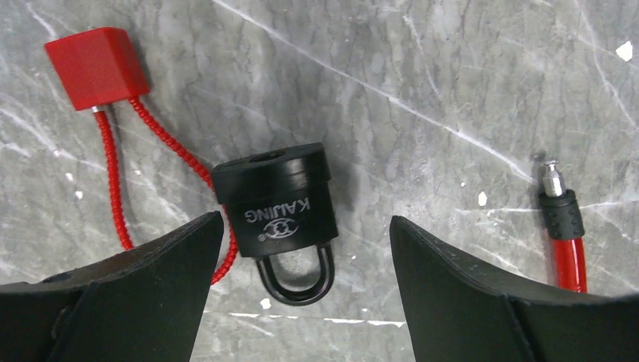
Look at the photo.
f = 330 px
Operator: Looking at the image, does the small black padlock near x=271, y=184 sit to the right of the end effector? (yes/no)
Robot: No.
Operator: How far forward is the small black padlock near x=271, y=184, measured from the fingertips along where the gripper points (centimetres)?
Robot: About 1.5 cm, forward only.
